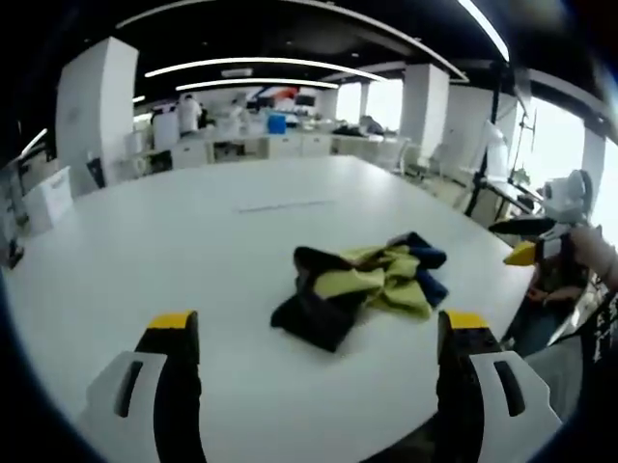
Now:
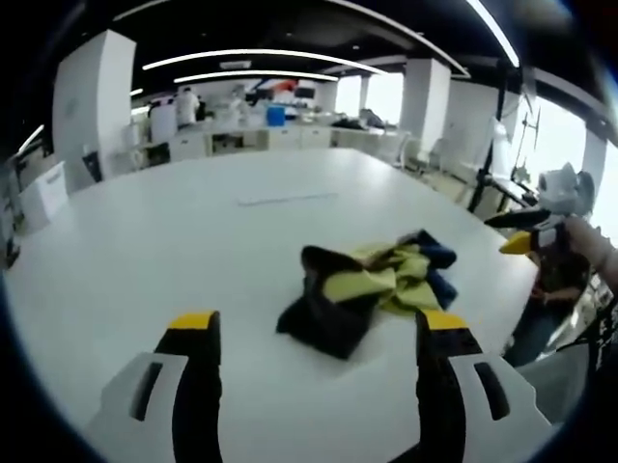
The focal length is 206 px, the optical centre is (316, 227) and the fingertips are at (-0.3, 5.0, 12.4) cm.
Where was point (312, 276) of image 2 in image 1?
[303, 275]
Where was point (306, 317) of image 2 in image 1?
[298, 313]
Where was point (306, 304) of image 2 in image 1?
[298, 301]
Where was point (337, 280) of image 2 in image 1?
[327, 278]
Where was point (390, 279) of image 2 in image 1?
[378, 277]
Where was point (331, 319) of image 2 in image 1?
[321, 315]
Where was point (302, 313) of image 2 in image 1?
[295, 310]
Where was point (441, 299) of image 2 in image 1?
[430, 297]
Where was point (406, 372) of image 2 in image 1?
[394, 365]
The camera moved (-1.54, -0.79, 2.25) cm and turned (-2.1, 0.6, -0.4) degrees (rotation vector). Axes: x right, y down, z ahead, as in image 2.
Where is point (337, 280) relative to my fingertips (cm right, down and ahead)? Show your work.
In image 1: (327, 278)
Lens distortion: small
With the camera's turn undone = (327, 278) rotated by (2.1, -0.6, 0.4) degrees = (324, 270)
Disparity in x = 324 - 337 = -13 px
Pixels from centre = 324 - 316 = 8 px
Depth = (focal length × move right - pixels from centre × move ahead) / disparity = (206 × (-1.54) - 8 × 2.25) / (-13) = (-317.24 - 18) / (-13) = -335.24 / (-13) = 25.8 cm
Right of the camera ≈ 2.7 cm
Down from the camera ≈ 6.8 cm
From the fingertips = (right, down, depth) - fingertips = (2.7, 6.8, 25.8) - (-0.3, 5.0, 12.4) = (3.0, 1.8, 13.4) cm
Would the fingertips close on that exact spot? no
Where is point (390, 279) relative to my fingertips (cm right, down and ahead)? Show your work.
In image 1: (378, 277)
Lens distortion: too large to triangulate
Depth ≈ 27.5 cm
Right of the camera ≈ 10.6 cm
Down from the camera ≈ 7.4 cm
From the fingertips = (right, down, depth) - fingertips = (10.6, 7.4, 27.5) - (-0.3, 5.0, 12.4) = (10.9, 2.4, 15.1) cm
Would the fingertips close on that exact spot? no
